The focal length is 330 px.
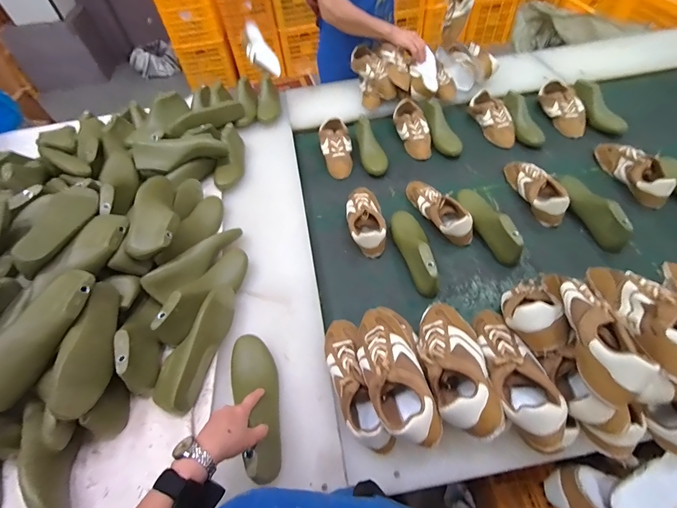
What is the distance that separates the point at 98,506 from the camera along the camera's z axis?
0.541 metres

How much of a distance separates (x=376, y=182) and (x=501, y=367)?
0.663m

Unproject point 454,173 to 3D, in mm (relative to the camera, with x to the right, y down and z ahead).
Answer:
(362, -250, 1031)

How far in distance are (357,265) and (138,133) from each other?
0.870 metres

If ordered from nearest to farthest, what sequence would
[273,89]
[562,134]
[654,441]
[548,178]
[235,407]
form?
[235,407], [654,441], [548,178], [562,134], [273,89]

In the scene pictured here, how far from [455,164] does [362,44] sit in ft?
2.044

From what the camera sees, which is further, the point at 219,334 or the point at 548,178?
the point at 548,178

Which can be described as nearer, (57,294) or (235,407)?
(235,407)

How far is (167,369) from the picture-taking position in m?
0.635

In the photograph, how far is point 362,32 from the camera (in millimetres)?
1171

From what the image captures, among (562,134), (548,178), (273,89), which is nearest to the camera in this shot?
(548,178)

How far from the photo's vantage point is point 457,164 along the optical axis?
1.055 m

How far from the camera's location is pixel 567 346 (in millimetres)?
531

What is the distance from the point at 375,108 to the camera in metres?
1.196

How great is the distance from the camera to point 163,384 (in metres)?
0.615

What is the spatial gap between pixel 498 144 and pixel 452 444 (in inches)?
36.86

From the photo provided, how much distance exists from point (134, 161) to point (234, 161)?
0.879ft

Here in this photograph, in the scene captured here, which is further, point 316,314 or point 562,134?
point 562,134

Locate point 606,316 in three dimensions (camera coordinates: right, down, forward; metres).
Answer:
(0.374, 0.088, 0.462)

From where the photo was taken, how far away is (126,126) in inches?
42.95

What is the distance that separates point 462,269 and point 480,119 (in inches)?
24.30

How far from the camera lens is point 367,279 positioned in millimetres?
833

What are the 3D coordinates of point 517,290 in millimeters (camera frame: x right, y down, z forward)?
(344, 71, 635)
